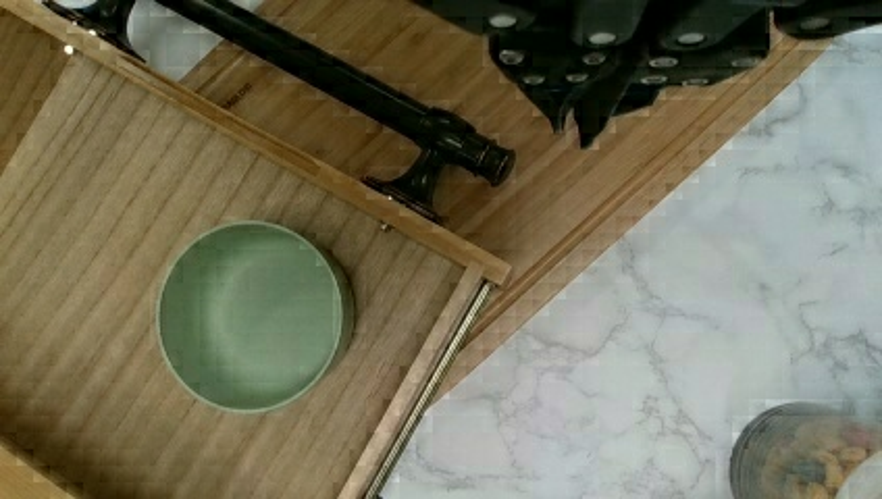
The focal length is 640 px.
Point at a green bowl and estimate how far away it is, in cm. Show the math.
Pixel: (252, 314)
Edge pixels: (184, 383), (317, 249)
Apparent size = √((317 − 184)² + (383 − 249)²) = 189 px
Physical size ≈ 11.5 cm
Distance = focal length × physical size ÷ apparent size = 640 × 11.5 ÷ 189 = 38.9 cm
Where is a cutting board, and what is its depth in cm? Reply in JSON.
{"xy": [541, 188], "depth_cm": 44.0}
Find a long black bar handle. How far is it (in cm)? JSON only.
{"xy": [344, 80], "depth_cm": 38.1}
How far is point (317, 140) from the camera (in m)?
0.459
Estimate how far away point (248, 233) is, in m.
0.406
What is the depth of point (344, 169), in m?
0.455
